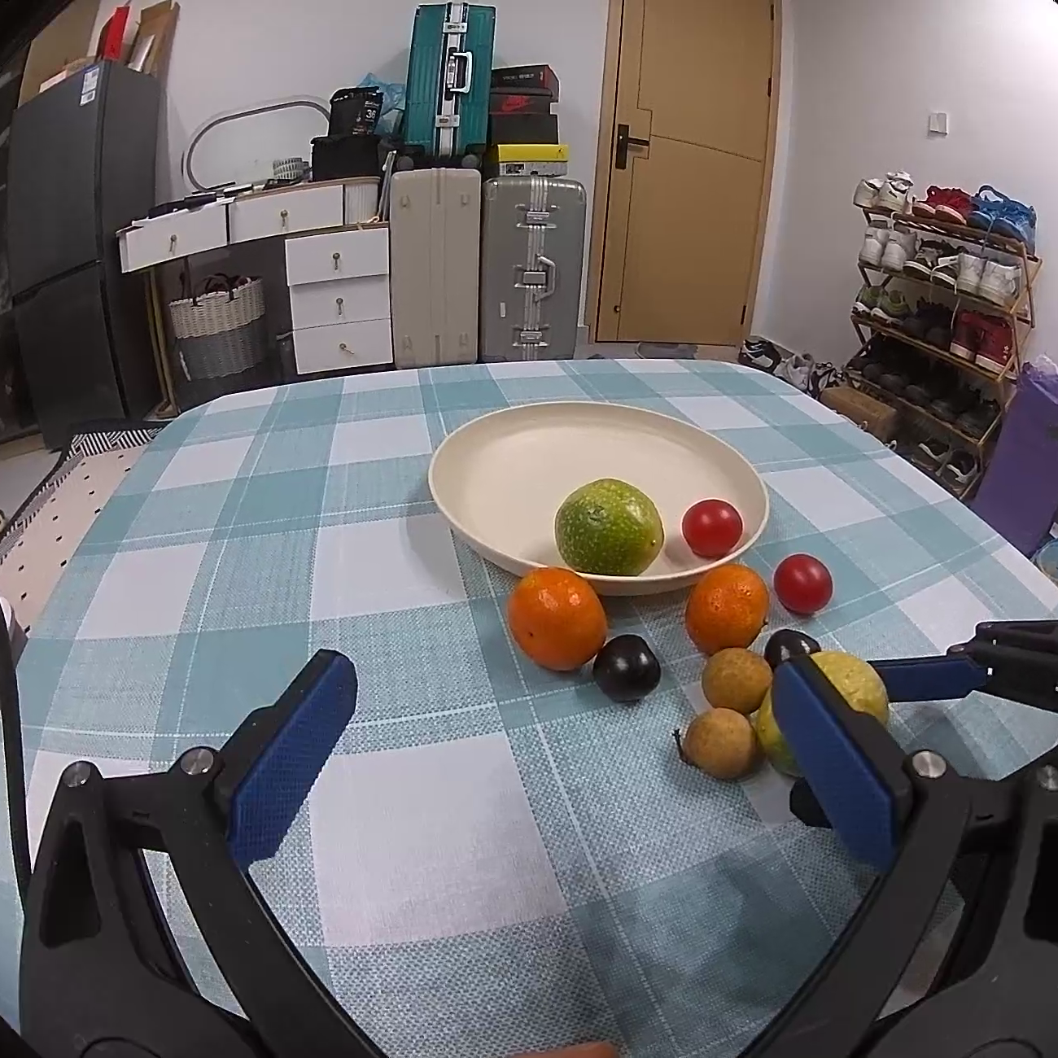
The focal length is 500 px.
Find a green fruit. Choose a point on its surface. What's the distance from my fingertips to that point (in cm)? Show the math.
Where the fingertips would meet: pixel (562, 640), depth ≈ 13.1 cm
Green fruit: pixel (606, 526), depth ≈ 21.4 cm
Forward = object depth - fingertip depth = 21.4 - 13.1 = 8.3 cm
Right of the fingertips ≈ 1.9 cm
Down from the fingertips ≈ -2.8 cm
Total distance = √(forward² + right² + down²) = √(8.3² + 1.9² + (-2.8)²) = 9.0 cm
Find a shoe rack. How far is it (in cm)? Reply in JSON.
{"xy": [927, 417], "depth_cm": 133.2}
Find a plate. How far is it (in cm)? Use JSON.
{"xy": [502, 475], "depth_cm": 32.0}
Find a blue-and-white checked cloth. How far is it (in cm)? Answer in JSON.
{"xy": [506, 868], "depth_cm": 13.0}
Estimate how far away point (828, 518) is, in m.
0.31
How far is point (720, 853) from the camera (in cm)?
13.5
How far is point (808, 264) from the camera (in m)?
2.00
